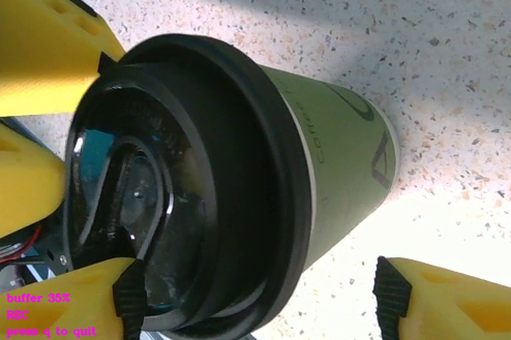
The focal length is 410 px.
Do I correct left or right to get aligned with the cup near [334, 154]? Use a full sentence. To grasp the cup near [334, 154], the jaws have to slide right.
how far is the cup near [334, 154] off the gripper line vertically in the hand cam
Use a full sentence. Aligning the fingers with the cup near [334, 154], as seen in the wrist camera, takes a vertical move of 1.4 centimetres up.
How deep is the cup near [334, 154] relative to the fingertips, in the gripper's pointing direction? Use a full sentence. Along the tool axis, the cup near [334, 154] sits beyond the tool tip by 3.3 centimetres.
